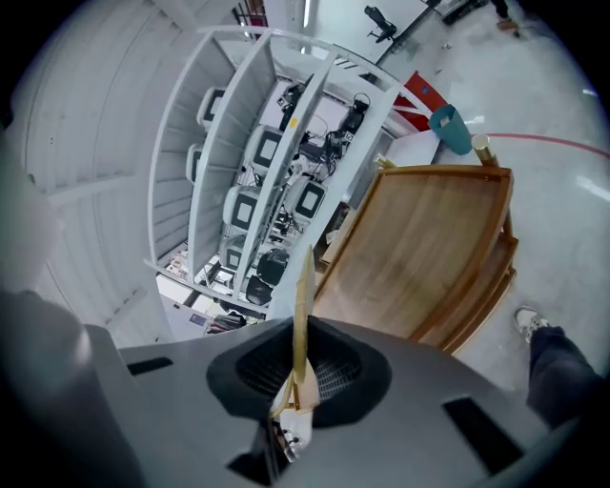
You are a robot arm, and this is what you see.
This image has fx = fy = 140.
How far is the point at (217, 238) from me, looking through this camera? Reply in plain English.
Looks like 57.0 inches.
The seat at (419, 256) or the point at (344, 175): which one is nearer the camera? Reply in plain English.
Pretty sure it's the seat at (419, 256).
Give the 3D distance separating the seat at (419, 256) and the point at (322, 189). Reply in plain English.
36.4 inches or so.
